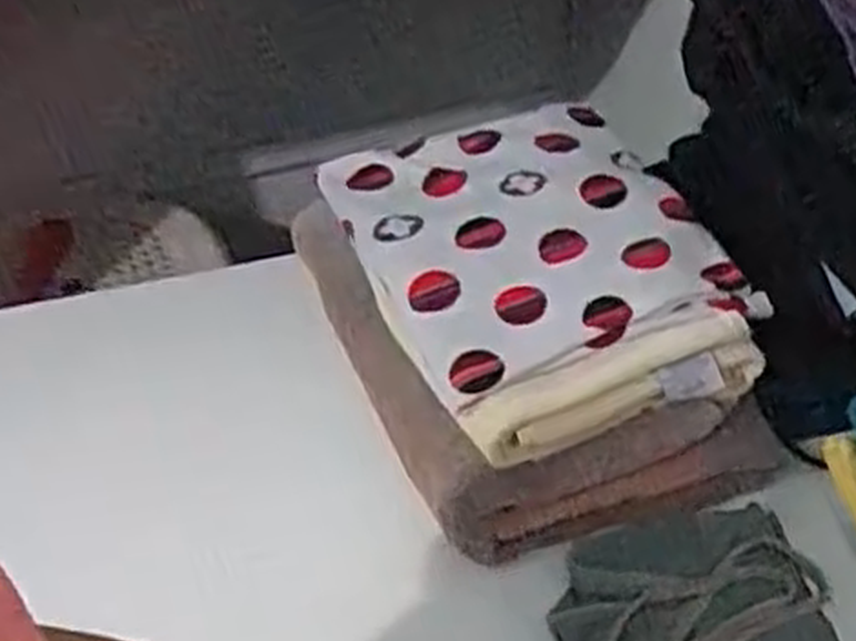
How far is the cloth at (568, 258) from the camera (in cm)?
74.5
